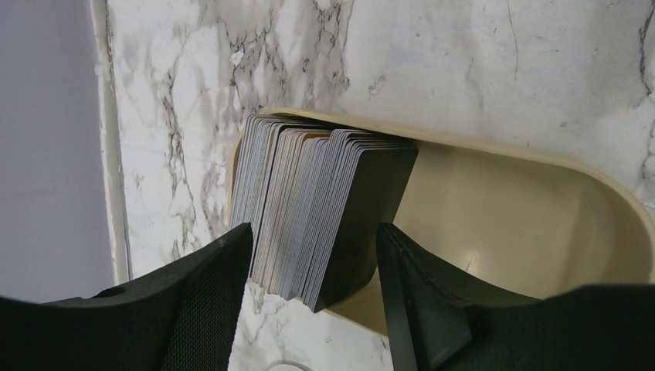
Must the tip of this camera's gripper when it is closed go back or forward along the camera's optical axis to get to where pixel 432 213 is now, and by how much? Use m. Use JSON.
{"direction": "forward", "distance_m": 0.032}

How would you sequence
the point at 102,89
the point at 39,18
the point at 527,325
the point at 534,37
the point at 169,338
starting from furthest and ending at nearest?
1. the point at 102,89
2. the point at 39,18
3. the point at 534,37
4. the point at 169,338
5. the point at 527,325

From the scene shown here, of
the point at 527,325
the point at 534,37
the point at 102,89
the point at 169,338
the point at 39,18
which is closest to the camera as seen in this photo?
the point at 527,325

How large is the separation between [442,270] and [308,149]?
78 millimetres

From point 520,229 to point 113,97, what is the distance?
33.9 centimetres

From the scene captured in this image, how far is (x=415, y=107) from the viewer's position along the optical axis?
17.8 cm

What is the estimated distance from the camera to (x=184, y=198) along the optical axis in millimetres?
281

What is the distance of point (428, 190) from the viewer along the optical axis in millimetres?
179

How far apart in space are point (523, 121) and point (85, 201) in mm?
374

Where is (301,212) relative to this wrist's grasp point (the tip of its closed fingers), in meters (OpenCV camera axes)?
(-0.006, -0.008, 0.005)

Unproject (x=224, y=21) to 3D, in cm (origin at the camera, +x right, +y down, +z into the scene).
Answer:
(-7.2, -11.4, 22.6)

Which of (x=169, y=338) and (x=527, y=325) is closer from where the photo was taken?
(x=527, y=325)

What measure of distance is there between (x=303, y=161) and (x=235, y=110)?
0.113 metres

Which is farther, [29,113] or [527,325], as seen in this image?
[29,113]

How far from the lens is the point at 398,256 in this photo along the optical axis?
0.112 metres

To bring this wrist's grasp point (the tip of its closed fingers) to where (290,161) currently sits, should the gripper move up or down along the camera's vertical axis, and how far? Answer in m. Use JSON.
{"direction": "up", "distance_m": 0.031}

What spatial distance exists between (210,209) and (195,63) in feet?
0.365

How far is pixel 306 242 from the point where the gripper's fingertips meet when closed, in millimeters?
10

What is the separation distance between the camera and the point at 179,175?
27.9 centimetres

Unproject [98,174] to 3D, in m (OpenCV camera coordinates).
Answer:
(-0.231, -0.015, 0.330)

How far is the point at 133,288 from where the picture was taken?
7.8cm

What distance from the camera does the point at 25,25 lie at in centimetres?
26.3

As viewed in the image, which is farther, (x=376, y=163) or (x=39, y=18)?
(x=39, y=18)

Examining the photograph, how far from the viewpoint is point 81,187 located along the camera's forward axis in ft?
1.046

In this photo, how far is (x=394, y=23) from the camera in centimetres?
17.5

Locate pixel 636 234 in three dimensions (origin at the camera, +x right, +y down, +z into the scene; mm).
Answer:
(111, 16, 121)

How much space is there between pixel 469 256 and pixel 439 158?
0.055 metres
